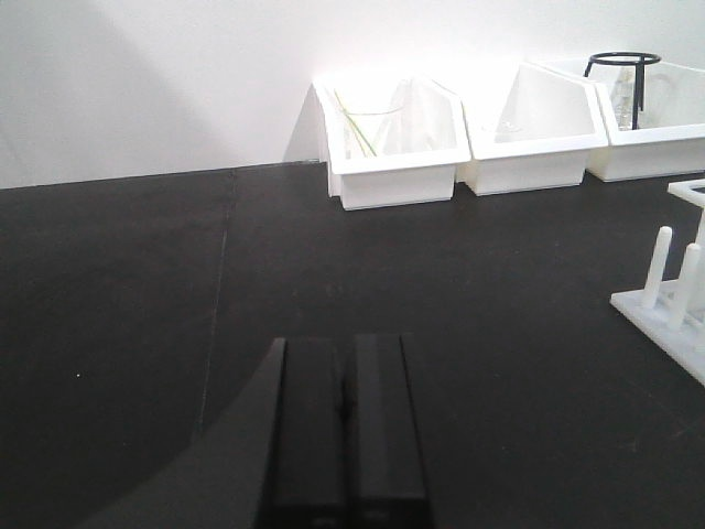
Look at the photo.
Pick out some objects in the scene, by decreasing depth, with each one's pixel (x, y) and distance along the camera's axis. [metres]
- white plastic bin: [386, 139], 0.805 m
- white plastic bin: [530, 127], 0.763 m
- white plastic bin: [670, 136], 0.625 m

